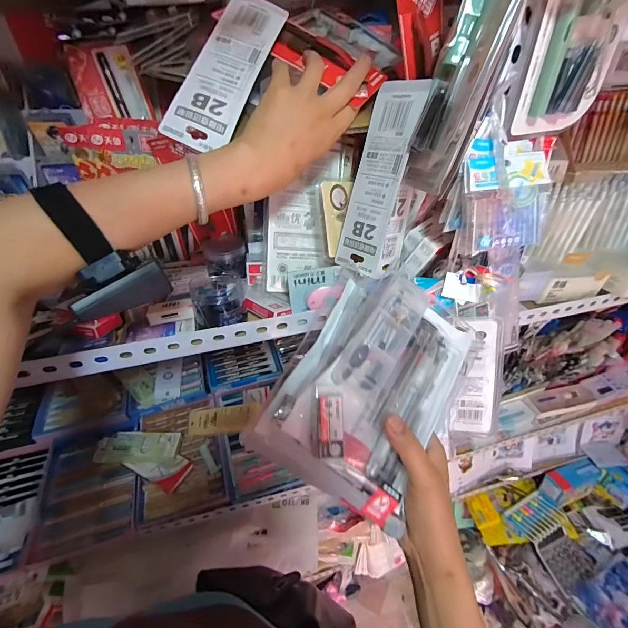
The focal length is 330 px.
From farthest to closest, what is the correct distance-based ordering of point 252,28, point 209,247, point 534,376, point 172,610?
point 534,376
point 209,247
point 252,28
point 172,610

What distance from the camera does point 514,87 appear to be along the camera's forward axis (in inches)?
11.64

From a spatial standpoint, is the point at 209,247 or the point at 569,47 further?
the point at 209,247

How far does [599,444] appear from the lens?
1052 millimetres

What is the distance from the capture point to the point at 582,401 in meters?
0.869

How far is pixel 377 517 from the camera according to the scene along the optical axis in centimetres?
27.6

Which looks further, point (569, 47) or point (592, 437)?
point (592, 437)

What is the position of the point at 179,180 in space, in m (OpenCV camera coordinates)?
(-0.106, -0.106, 0.262)

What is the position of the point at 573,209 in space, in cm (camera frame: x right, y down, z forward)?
(40.9, -16.4, 52.1)

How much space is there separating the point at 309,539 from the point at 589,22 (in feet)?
3.004

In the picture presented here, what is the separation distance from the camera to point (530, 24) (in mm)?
271

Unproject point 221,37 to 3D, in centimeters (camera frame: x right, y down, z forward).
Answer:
(-9.3, -27.6, 32.9)

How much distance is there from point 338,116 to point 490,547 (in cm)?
123.0

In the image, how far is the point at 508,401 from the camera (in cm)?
84.9

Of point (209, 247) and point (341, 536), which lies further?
point (341, 536)

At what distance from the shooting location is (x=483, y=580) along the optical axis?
1006 mm

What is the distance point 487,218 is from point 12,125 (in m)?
0.664

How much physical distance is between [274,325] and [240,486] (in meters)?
0.428

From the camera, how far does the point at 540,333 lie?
2.693 feet

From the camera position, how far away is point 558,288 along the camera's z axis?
529 millimetres

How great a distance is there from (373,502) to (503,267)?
317 mm

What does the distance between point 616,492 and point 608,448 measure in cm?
13.1

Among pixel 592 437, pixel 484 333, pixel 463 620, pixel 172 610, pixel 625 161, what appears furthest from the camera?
pixel 592 437
